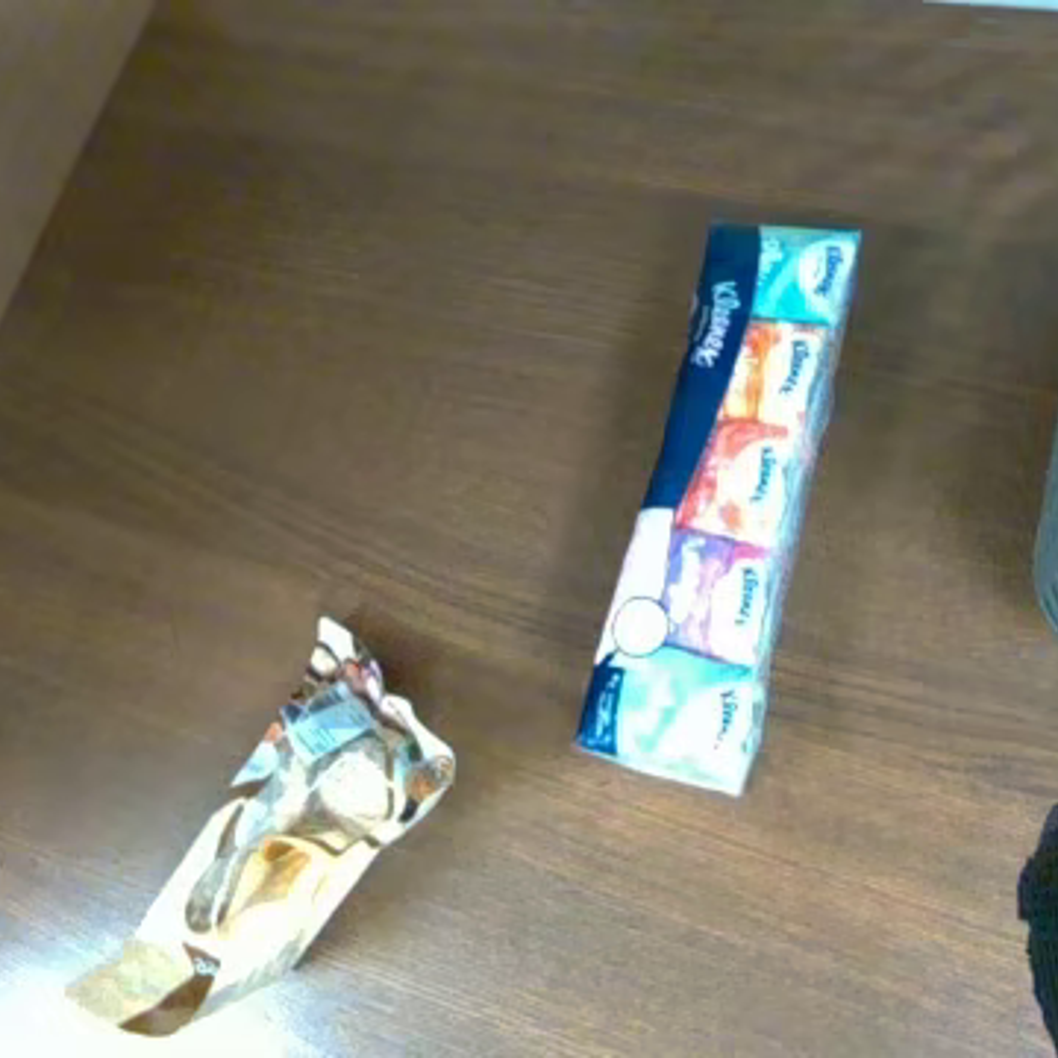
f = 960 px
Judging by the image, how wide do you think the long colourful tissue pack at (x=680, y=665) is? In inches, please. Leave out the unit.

2.6

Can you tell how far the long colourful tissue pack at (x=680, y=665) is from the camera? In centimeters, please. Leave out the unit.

41.2

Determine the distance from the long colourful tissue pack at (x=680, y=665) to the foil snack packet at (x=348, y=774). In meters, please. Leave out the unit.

0.162

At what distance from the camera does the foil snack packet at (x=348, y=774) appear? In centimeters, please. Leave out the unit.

44.3

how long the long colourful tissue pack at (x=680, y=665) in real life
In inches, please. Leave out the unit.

10.4

